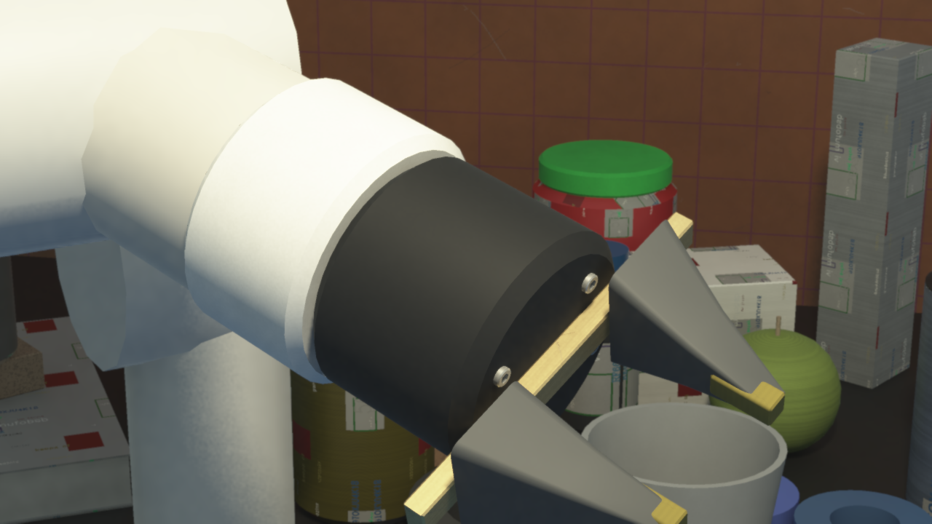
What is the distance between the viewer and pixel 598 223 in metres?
1.039

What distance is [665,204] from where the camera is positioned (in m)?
1.051

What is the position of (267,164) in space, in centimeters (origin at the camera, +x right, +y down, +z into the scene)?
(-4.8, -2.4, 43.5)

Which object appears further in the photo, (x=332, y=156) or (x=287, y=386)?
(x=287, y=386)

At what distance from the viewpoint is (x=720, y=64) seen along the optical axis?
122.2 centimetres

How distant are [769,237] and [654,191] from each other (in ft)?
0.763

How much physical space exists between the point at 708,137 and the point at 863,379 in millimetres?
270

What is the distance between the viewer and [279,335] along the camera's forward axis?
438mm

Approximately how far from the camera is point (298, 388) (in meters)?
0.848

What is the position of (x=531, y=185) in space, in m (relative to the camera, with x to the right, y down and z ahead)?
(0.046, -0.055, 1.274)

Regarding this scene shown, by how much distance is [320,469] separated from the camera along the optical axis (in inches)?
33.50

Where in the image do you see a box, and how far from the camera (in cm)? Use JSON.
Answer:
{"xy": [874, 207], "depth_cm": 99.4}

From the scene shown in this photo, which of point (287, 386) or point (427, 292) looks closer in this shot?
point (427, 292)

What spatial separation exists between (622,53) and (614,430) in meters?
0.513

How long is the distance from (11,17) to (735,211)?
2.796ft

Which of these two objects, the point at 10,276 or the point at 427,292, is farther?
the point at 10,276

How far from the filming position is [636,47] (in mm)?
1229

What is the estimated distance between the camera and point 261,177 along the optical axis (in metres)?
0.434
